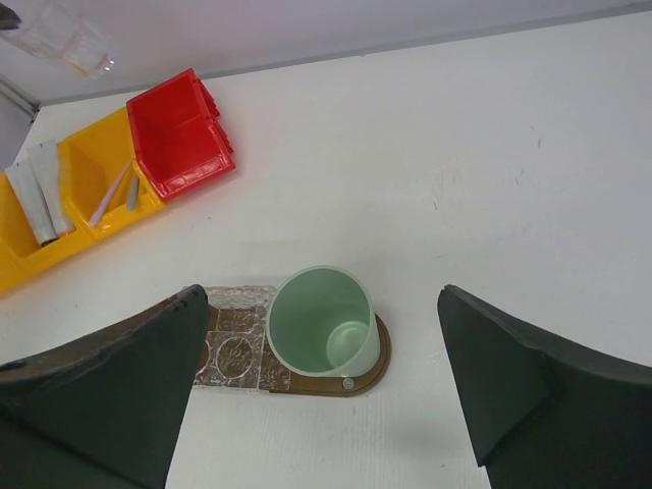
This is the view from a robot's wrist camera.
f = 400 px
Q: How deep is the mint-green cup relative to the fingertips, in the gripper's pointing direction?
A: I'd say 11.1cm.
